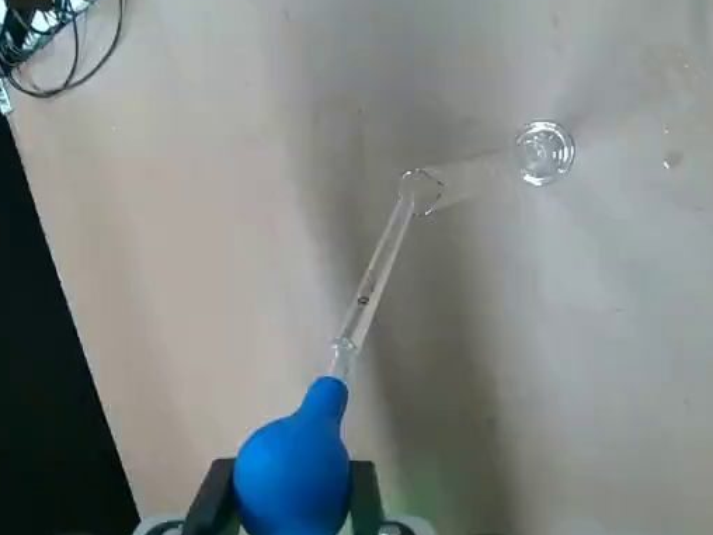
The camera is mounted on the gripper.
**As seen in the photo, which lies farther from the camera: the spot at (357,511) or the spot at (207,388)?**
spot at (207,388)

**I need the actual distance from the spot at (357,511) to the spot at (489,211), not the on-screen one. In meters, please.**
0.50

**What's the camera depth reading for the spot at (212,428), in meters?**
1.04

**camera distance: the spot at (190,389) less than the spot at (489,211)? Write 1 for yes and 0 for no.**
0

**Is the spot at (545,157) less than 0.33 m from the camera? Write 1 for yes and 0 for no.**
0

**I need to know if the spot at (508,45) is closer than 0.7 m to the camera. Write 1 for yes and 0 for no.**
1

